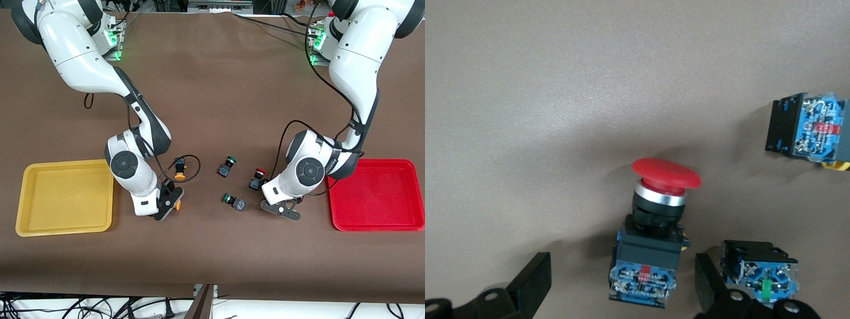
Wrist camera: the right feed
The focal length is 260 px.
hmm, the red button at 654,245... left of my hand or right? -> right
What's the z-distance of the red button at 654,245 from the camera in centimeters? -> 13.7 cm
